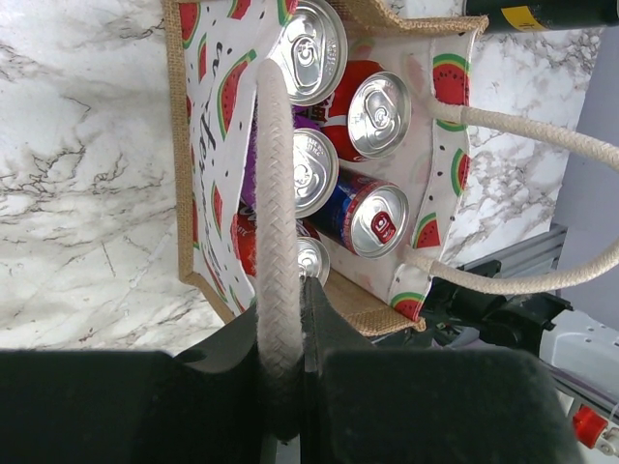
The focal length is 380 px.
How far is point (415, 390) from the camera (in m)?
0.032
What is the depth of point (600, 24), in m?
0.316
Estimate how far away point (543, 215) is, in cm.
66.3
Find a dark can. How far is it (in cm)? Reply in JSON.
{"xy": [364, 217], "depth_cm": 23.9}
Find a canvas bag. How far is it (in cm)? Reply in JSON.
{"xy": [235, 34], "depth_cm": 18.7}
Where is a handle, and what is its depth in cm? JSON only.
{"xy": [581, 144], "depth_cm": 19.9}
